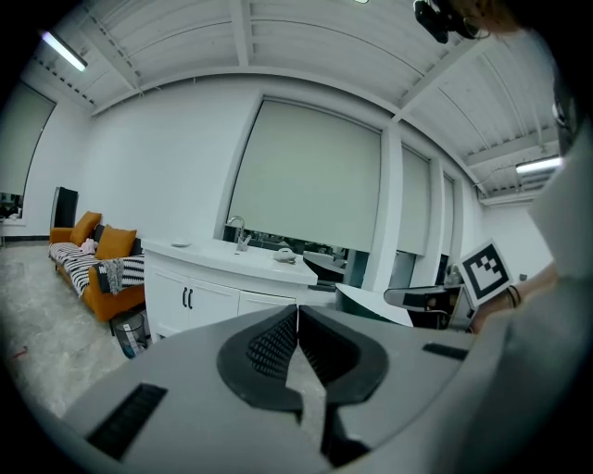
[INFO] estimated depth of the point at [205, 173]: 1070 millimetres
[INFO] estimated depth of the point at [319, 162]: 1389 millimetres
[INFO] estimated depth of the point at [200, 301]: 649 millimetres
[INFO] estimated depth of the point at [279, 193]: 1340 millimetres
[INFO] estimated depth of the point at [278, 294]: 704 millimetres
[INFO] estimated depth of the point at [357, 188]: 1451 millimetres
